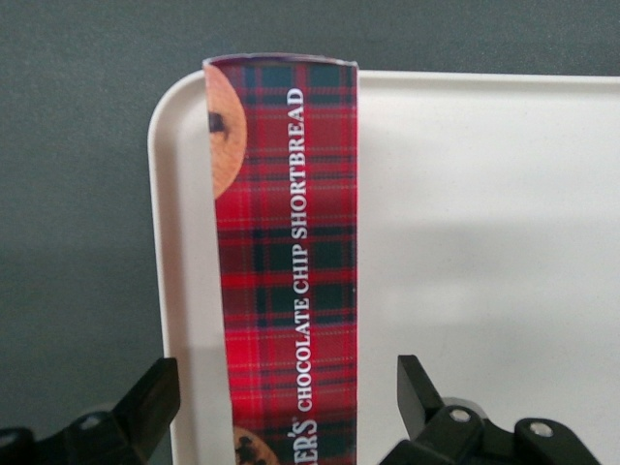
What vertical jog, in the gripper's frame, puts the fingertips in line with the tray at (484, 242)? up by 1.7 in
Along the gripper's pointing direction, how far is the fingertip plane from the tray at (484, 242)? 1.6 in
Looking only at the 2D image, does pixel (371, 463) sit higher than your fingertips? no
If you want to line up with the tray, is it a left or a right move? right
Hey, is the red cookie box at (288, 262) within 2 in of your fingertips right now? no
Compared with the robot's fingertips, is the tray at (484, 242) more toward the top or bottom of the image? top
